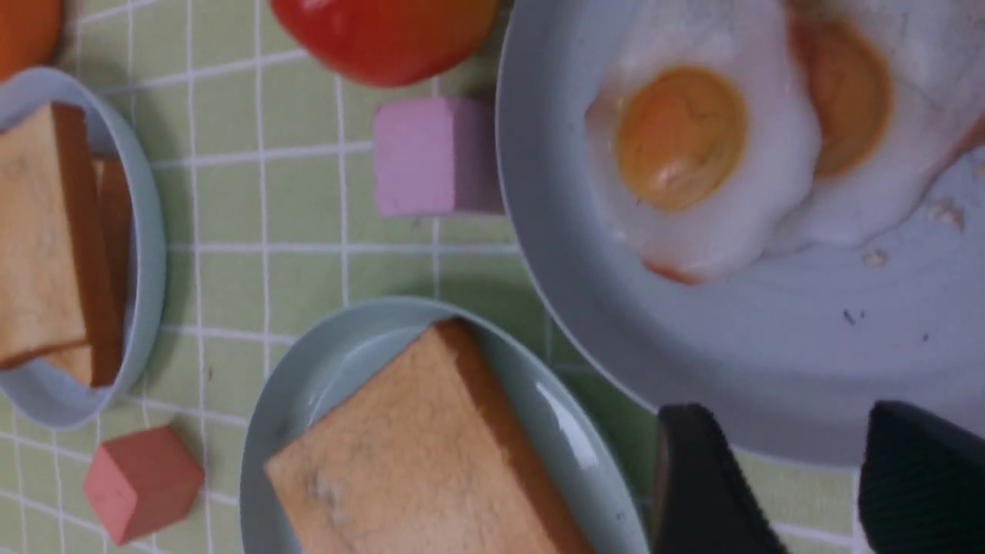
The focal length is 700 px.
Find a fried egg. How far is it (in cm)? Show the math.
Pixel: (702, 129)
Opposite edges: (587, 141), (820, 141)
Apparent size = 820 - 587 = 233 px
Real size ≈ 6.9 cm
Depth = focal length * real size / apparent size = 700 * 6.9 / 233 = 20.7 cm
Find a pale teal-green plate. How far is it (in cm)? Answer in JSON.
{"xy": [343, 351], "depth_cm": 28.0}
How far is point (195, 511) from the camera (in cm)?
35.3
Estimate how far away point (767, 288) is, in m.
0.200
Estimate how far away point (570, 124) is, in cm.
22.8
